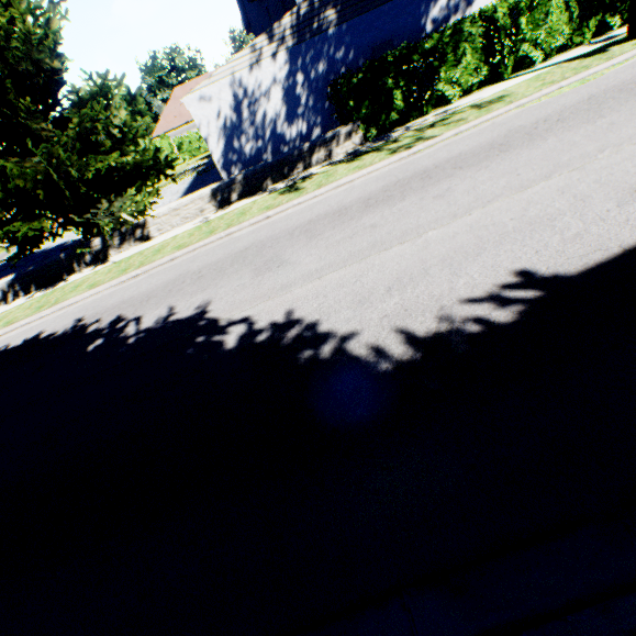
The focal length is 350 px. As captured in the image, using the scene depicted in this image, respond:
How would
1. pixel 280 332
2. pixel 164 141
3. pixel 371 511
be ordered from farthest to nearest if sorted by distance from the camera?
pixel 164 141, pixel 280 332, pixel 371 511

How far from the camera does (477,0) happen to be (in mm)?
12946

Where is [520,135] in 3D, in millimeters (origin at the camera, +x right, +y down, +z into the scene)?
(4139, -3751, 7248)

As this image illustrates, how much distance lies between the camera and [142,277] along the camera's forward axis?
9.01 meters

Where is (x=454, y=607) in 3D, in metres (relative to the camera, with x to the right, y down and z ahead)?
(0.73, 1.56, 1.93)

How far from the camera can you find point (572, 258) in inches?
148

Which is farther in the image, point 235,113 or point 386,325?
point 235,113

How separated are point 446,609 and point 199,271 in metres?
7.16

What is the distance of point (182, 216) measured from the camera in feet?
37.8

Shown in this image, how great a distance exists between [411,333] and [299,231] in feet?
14.7

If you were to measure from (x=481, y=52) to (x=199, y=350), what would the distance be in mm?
12865

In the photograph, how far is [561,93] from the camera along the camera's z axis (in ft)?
27.9

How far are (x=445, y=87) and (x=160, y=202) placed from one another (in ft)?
48.8

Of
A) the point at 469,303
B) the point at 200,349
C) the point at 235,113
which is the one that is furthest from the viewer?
the point at 235,113

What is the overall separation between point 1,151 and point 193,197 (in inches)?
213

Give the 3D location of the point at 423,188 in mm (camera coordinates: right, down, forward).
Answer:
(2043, -2530, 6849)

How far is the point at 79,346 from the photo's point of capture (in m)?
6.75

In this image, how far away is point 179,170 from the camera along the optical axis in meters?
31.5

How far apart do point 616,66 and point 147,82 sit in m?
64.6

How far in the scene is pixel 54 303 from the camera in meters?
9.63

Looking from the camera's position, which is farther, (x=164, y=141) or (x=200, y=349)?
(x=164, y=141)

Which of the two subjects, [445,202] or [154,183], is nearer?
[445,202]

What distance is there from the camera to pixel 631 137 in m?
5.43
